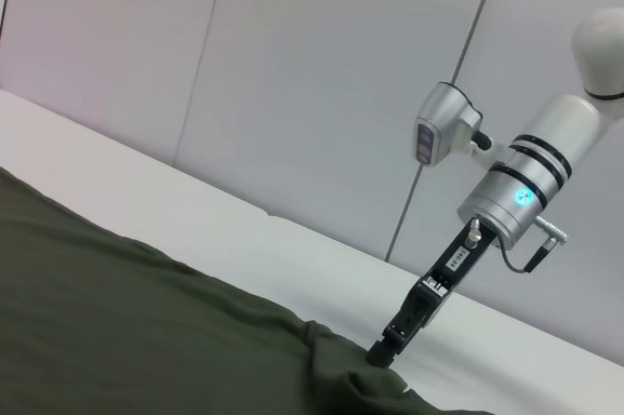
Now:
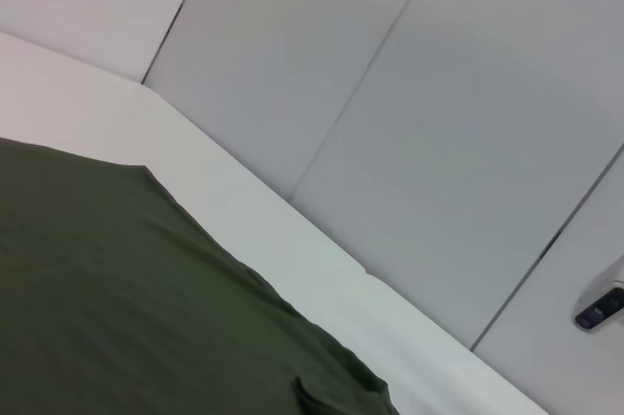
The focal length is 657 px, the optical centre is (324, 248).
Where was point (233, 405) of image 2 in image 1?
[131, 374]
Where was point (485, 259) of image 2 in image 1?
[374, 170]
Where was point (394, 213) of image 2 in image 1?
[278, 149]
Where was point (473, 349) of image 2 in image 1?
[387, 258]
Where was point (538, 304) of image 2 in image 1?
[433, 198]
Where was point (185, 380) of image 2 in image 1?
[74, 364]
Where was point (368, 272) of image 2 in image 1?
[270, 214]
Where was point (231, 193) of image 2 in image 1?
[108, 173]
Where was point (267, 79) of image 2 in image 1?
[115, 47]
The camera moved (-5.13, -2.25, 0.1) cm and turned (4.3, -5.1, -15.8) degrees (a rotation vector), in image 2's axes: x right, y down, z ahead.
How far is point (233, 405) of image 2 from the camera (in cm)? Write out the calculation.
Match in image 1: (131, 374)
Lens distortion: small
With the camera's turn undone = (131, 374) rotated by (-4.3, 5.1, 15.8) degrees = (157, 372)
Parallax in x = 157 - 233 = -76 px
Pixels from centre = 157 - 324 = -167 px
Depth = (focal length * move right - pixels from centre * move ahead) / parallax = (657 * (-5.13) - (-167) * 0.1) / (-76) = (-3370.41 - (-16.7)) / (-76) = -3353.71 / (-76) = 44.1 cm
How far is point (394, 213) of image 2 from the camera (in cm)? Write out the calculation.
Match in image 1: (278, 149)
Lens distortion: small
With the camera's turn undone = (278, 149) rotated by (-4.3, 5.1, 15.8) degrees = (358, 198)
Parallax in x = 358 - 394 = -36 px
Pixels from centre = 358 - 324 = 34 px
Depth = (focal length * move right - pixels from centre * move ahead) / parallax = (657 * (-5.13) - 34 * 0.1) / (-36) = (-3370.41 - 3.4) / (-36) = -3373.81 / (-36) = 93.7 cm
